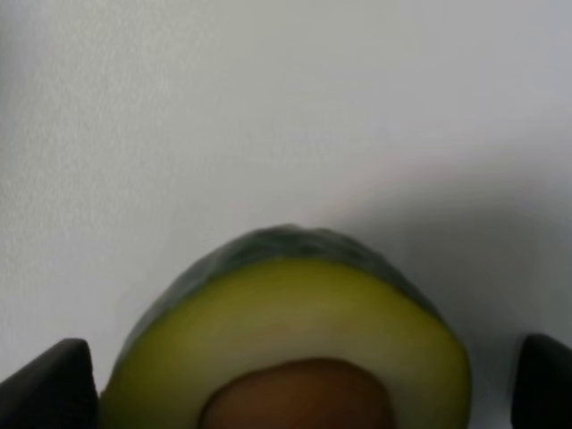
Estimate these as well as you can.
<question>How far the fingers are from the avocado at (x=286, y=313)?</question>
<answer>about 0.042 m</answer>
